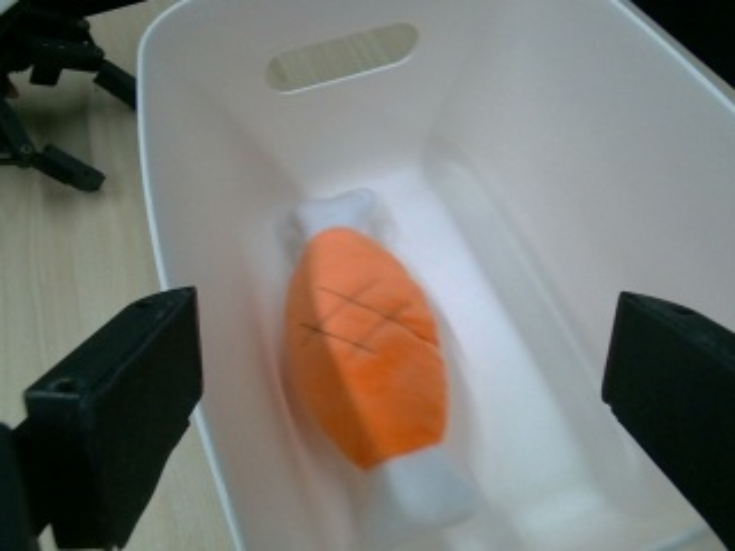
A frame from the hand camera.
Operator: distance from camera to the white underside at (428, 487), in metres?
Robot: 0.222 metres
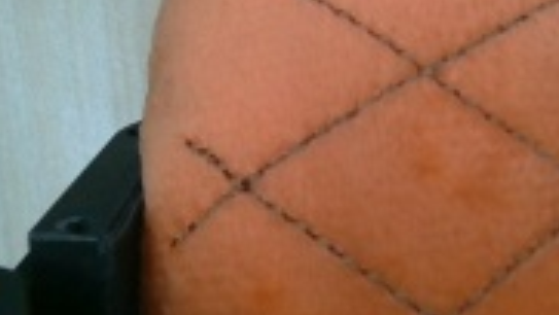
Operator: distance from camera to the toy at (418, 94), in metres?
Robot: 0.064 metres
